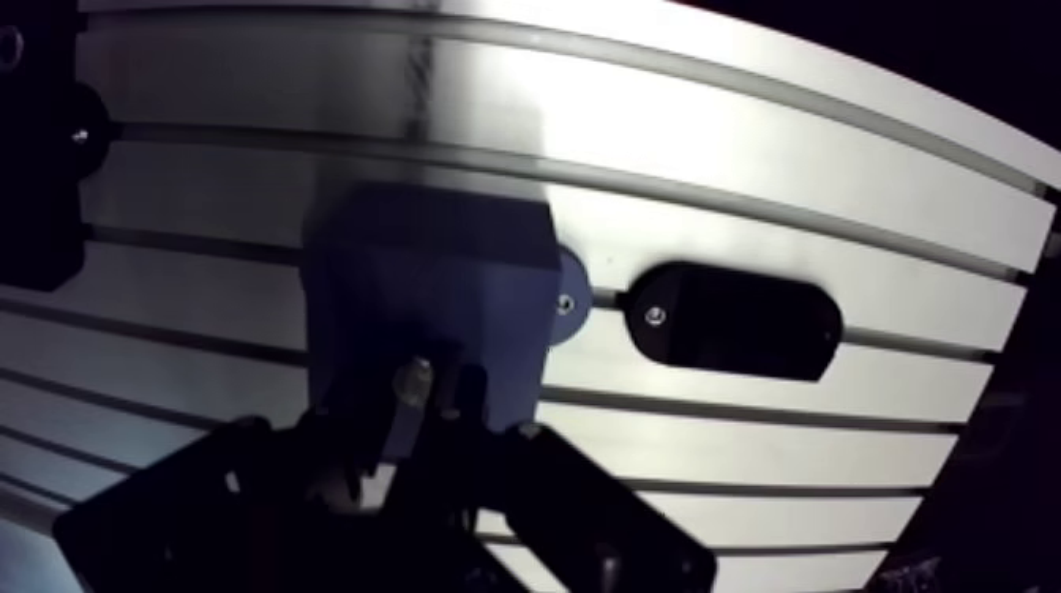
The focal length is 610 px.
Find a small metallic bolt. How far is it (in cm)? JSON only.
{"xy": [414, 377], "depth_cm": 17.1}
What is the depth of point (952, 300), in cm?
25.5
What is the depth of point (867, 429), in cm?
29.0
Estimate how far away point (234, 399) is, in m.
0.273
